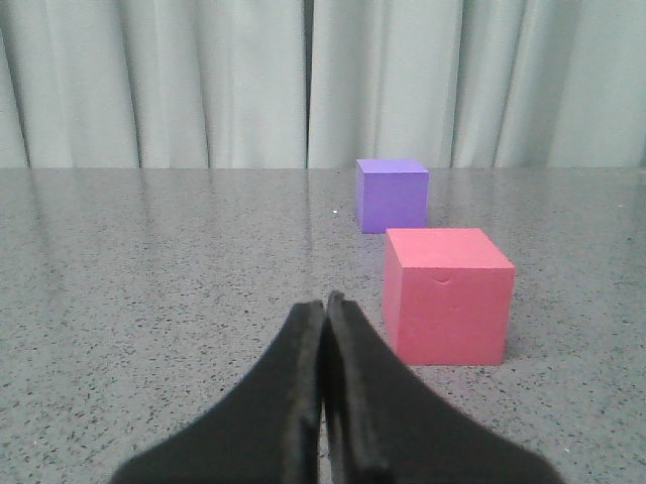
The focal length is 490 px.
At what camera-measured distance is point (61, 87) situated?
0.68 metres

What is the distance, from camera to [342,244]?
1.469 feet

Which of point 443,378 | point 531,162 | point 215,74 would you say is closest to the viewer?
point 443,378

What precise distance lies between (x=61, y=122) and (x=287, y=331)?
72.2 cm

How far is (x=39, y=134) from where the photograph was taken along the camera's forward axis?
0.71 meters

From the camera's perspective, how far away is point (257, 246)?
44.4cm

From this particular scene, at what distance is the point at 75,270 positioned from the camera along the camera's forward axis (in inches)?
15.57

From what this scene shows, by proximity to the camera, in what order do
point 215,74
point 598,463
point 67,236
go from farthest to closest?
point 215,74
point 67,236
point 598,463

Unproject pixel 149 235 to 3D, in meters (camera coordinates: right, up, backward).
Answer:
(-0.165, -0.015, -0.471)

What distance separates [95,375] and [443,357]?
19.1 cm

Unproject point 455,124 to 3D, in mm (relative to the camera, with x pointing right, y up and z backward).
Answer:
(192, 139, -725)

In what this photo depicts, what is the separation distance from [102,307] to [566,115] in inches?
26.39

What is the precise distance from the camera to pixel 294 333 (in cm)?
10.0

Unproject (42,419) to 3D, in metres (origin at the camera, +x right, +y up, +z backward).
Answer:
(-0.134, -0.096, -0.238)

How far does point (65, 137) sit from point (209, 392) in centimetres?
58.9

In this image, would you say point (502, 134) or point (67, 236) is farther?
point (502, 134)

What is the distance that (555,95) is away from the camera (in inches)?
28.19

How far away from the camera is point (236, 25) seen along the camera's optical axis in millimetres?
673

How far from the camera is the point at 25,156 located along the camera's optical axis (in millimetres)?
719

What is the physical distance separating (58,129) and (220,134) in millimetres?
227

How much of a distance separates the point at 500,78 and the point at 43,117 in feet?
2.10

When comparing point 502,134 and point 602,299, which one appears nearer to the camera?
point 602,299

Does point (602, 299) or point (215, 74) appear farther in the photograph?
point (215, 74)
